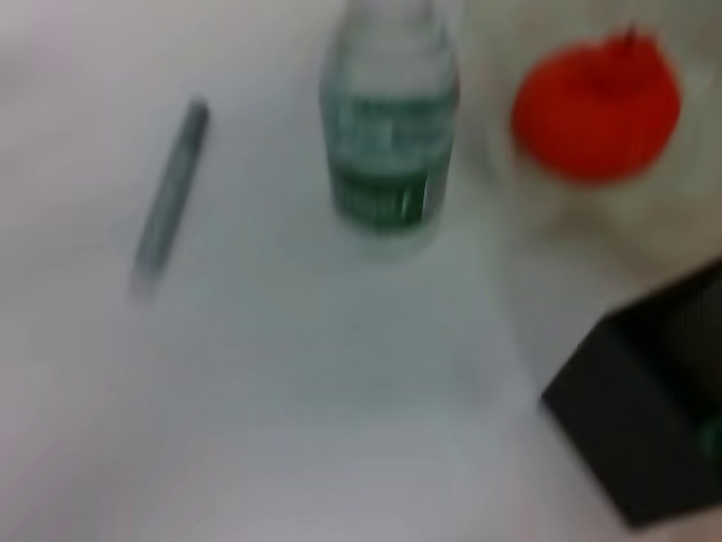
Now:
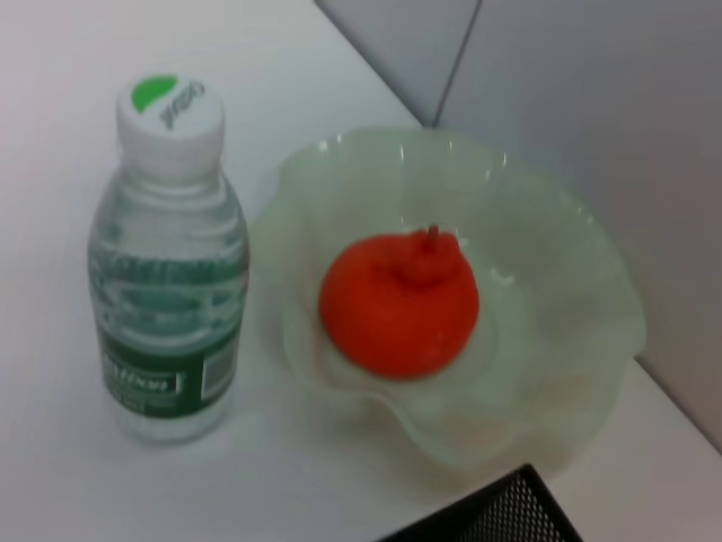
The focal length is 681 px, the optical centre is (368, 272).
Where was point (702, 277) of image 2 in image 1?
out of view
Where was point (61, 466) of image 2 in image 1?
[314, 277]
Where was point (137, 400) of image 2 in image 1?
[368, 217]
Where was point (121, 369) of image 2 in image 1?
[354, 192]
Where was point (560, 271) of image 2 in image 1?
out of view
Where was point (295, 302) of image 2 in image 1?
[491, 122]
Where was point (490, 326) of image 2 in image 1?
[690, 127]
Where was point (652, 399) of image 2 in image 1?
out of view
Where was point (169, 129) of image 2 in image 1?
out of view
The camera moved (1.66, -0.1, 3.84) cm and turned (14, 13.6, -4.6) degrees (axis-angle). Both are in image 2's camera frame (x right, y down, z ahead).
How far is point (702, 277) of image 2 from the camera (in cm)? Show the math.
Match in image 1: out of view, so can't triangulate
Depth ≈ 37.3 cm
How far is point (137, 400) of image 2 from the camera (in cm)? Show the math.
Match in image 1: (368, 217)
Lens distortion: small
Without the rotation = (368, 217) rotated by (-14, -13.6, 4.6) degrees = (199, 379)
Disparity in x = 199 - 137 = 62 px
Pixels from centre = 199 - 368 = -169 px
Depth = (focal length · move right - pixels from centre · move ahead) / disparity = (681 · 1.66 - (-169) · 3.84) / 62 = (1130.46 - (-648.96)) / 62 = 1779.42 / 62 = 28.7 cm
